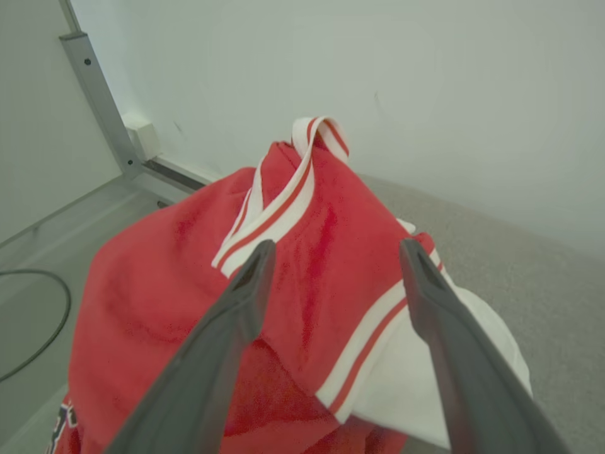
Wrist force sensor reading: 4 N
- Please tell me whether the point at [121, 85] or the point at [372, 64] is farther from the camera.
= point at [121, 85]
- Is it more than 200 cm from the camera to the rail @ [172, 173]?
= no
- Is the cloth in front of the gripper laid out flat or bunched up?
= The cloth is bunched up.
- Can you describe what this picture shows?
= A gripper's two dark fingers reach toward a crumpled red and white piece of fabric with striped trim, lying on a grey surface beside a pale wall.
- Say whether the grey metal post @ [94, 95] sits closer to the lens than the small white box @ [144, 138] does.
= yes
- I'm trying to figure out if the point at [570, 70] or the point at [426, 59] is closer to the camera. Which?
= point at [570, 70]
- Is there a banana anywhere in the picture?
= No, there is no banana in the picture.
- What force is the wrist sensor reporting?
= The wrist sensor is reporting 4 N.
